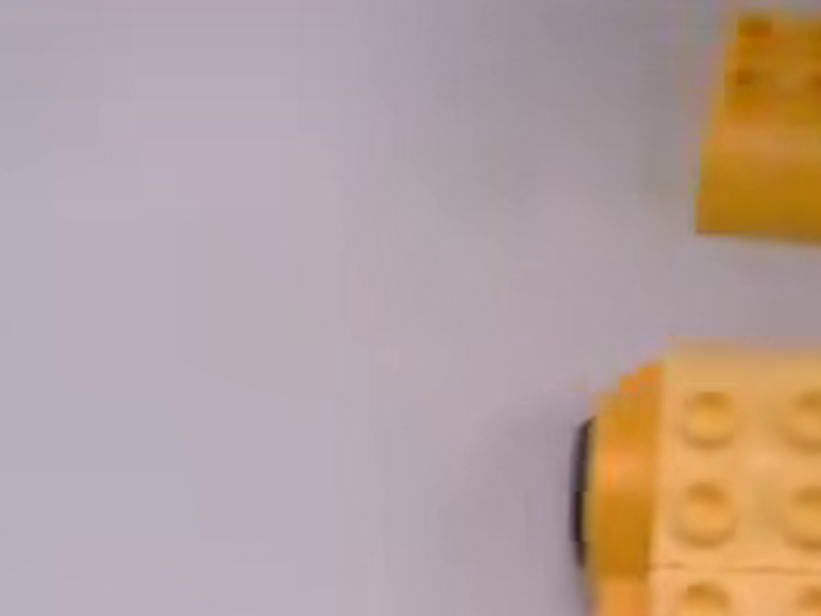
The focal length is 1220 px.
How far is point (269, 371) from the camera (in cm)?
25.1
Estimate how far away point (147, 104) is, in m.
0.30
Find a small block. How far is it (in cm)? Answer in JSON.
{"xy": [782, 138], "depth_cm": 24.6}
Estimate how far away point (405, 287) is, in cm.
26.1
